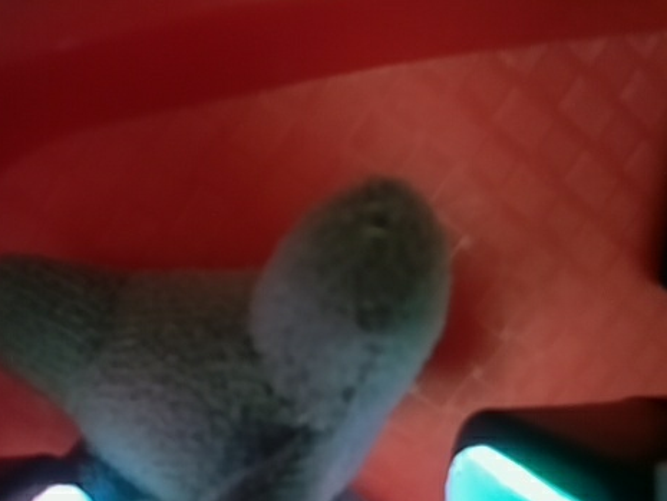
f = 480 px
<question>Which is closer to the camera if you compare the spot at pixel (x=532, y=30) and the spot at pixel (x=98, y=40)?</question>
<answer>spot at pixel (x=98, y=40)</answer>
<question>Tell me which of the spot at pixel (x=560, y=69) and the gray animal at (x=231, y=417) sits nearer to the lens.</question>
<answer>gray animal at (x=231, y=417)</answer>
<question>Estimate the camera's range to the spot at pixel (x=406, y=22). Give it in mm. Number only.</question>
<answer>66</answer>
<question>I need the actual distance from the gray animal at (x=231, y=417) to the spot at pixel (x=98, y=40), not the on-screen one. Give it in mm. Number only.</question>
<answer>44</answer>
<question>How far away from the viewer does the spot at pixel (x=2, y=139) sit? Give it in mm. Number only.</question>
<answer>59</answer>
